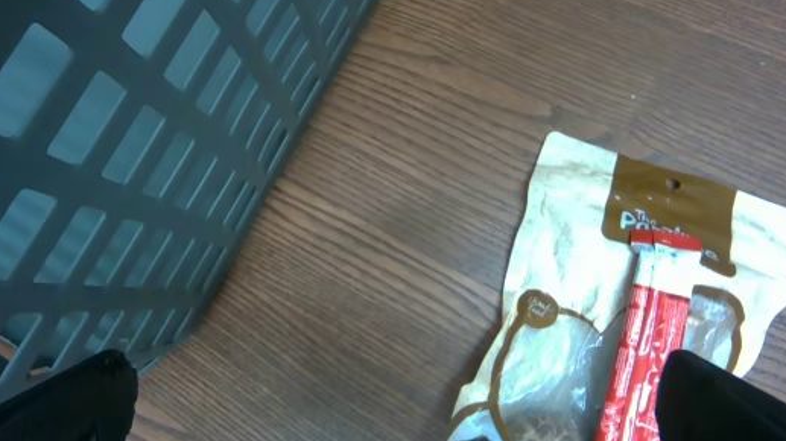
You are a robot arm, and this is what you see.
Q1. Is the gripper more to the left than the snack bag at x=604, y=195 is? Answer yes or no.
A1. Yes.

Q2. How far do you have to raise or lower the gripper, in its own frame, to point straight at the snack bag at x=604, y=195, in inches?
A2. 2.0 in down.

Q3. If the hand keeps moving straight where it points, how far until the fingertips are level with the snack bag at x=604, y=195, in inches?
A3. 7.6 in.

